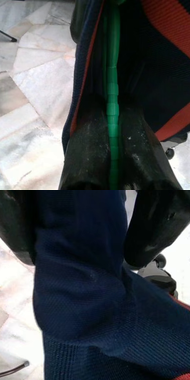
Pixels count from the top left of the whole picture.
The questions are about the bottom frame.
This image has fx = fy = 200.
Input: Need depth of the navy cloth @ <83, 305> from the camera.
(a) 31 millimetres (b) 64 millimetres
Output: (b)
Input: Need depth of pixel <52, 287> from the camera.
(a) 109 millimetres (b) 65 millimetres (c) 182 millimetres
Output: (b)
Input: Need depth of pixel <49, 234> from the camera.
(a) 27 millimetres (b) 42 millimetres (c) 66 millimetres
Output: (c)
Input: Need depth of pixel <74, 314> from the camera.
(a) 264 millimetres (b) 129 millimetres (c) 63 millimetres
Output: (c)
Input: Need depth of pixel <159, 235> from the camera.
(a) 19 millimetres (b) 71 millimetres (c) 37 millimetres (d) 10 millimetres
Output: (b)
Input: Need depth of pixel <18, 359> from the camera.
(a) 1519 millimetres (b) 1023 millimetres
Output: (b)
